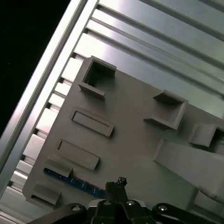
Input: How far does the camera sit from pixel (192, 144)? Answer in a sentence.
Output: I'd say 0.255 metres.
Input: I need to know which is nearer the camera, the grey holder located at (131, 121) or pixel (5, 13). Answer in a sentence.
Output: That's the grey holder located at (131, 121).
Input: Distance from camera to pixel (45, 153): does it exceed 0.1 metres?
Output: Yes.
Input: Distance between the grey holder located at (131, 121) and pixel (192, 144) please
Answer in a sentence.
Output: It comes to 0.088 metres.
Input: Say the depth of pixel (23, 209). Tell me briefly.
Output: Depth: 0.241 metres.
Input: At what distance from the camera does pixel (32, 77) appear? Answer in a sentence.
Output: It's roughly 0.252 metres from the lens.
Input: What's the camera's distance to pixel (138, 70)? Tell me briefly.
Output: Close to 0.262 metres.
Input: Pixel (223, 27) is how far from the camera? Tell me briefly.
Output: 0.275 metres.
